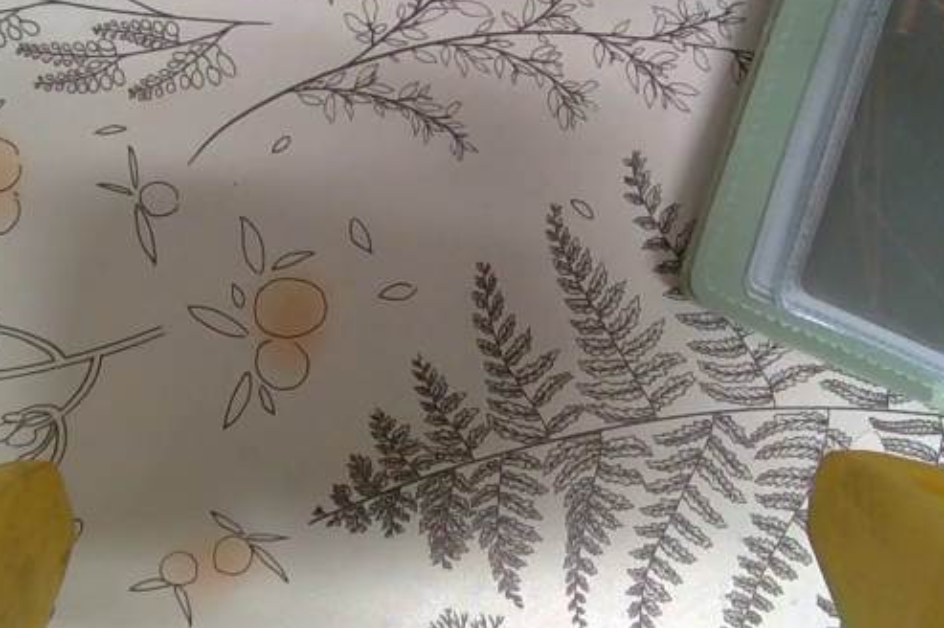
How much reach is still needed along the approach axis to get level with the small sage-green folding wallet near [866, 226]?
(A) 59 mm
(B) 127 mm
A

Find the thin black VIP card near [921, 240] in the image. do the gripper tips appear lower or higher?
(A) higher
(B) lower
B

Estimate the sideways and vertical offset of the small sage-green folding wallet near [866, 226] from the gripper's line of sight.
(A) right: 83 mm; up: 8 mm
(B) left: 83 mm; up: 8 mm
A

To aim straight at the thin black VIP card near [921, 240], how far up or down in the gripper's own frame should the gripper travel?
Up: 5 mm

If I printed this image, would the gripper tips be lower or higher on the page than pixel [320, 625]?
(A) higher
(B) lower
A

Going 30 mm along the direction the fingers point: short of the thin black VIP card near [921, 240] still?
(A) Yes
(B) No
A

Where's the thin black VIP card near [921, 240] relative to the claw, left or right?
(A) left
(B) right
B

